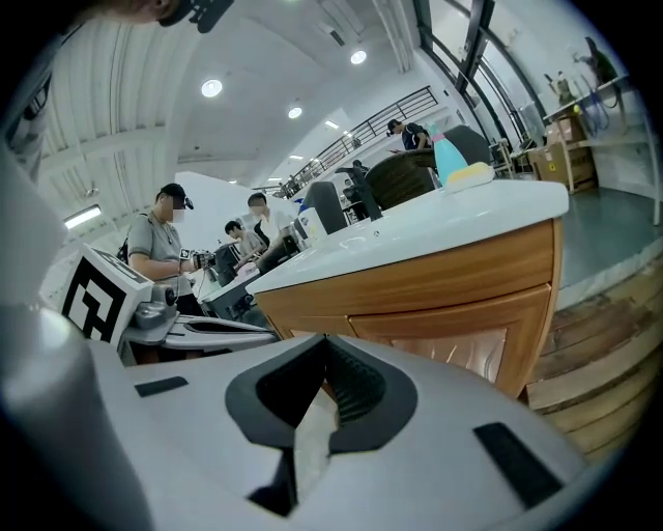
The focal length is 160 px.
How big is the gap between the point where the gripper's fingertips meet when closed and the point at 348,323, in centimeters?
15.5

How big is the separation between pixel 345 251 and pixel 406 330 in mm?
141

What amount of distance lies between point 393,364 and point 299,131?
7.22 metres

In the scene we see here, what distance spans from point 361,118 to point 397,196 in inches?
233.84

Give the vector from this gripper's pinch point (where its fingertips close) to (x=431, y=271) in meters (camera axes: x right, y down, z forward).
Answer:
(0.115, -0.041, 0.041)

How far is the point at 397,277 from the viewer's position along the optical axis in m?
0.17

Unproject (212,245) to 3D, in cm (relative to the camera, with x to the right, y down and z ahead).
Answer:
(-227.5, -29.3, 266.3)

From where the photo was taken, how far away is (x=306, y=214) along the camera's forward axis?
587 mm

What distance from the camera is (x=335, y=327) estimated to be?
272 mm

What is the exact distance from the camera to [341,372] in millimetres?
84

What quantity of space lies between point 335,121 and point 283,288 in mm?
6838

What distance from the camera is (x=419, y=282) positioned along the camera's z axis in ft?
0.53

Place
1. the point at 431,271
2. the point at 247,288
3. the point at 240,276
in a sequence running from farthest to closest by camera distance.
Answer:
1. the point at 240,276
2. the point at 247,288
3. the point at 431,271

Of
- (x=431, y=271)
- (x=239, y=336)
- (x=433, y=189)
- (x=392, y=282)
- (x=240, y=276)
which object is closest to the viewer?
(x=239, y=336)

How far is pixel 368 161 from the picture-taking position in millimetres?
4904

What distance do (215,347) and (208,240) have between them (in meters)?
3.42

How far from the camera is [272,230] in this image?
66.44 inches

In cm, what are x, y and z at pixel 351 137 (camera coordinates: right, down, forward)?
(84.0, -449.0, 483.8)

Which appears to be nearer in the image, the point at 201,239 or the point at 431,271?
the point at 431,271

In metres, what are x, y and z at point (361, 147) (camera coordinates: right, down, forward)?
(1.132, -3.945, 4.750)

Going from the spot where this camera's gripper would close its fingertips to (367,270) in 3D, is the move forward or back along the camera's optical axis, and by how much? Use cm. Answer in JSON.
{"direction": "forward", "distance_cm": 8.2}

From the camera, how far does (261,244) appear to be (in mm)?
2200

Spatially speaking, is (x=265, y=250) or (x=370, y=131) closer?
(x=265, y=250)

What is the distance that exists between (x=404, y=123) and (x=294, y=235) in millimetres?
2225

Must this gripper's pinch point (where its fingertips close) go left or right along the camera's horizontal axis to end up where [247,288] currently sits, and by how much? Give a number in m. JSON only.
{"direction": "left", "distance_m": 0.225}

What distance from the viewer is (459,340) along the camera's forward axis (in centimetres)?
16.1

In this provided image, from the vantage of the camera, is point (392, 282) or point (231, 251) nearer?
point (392, 282)
